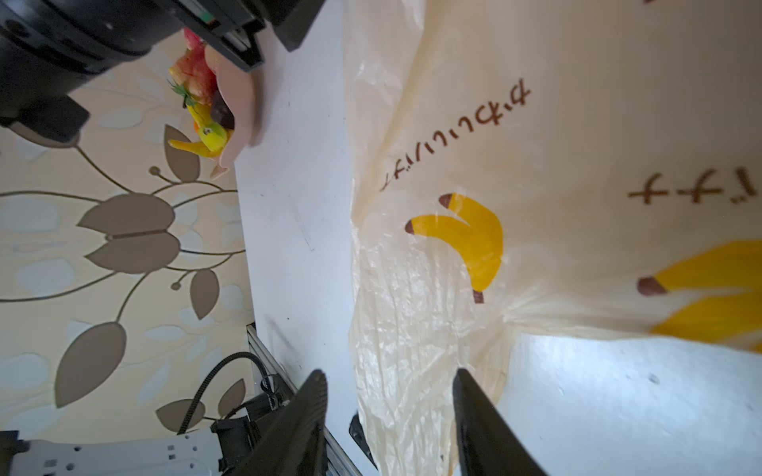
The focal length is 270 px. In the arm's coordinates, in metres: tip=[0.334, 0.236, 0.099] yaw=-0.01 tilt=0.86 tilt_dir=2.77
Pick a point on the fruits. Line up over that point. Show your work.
Fruits: at (203, 115)
Going straight down, the gripper lands at: (503, 305)
Gap right in the image ~ -0.422 m
Gap up in the image ~ 0.150 m
Image right, in the arm's axes = (cos(yaw), sin(yaw)) = (cos(-0.01), sin(-0.01)) = (1.000, -0.010)
Image up, in the arm's axes = (-sin(yaw), cos(yaw)) = (0.010, 1.000)
Move = gap right * image right + gap up * image up = -0.422 * (1.000, -0.010) + 0.150 * (0.010, 1.000) = (-0.420, 0.154) m
Target = tip + move = (0.334, 0.236) + (-0.420, 0.154) = (-0.086, 0.390) m
Length of the move = sqrt((-0.420)**2 + 0.154**2) = 0.447 m
Lined up before the move (within 0.02 m)? 0.447 >= 0.02, so no
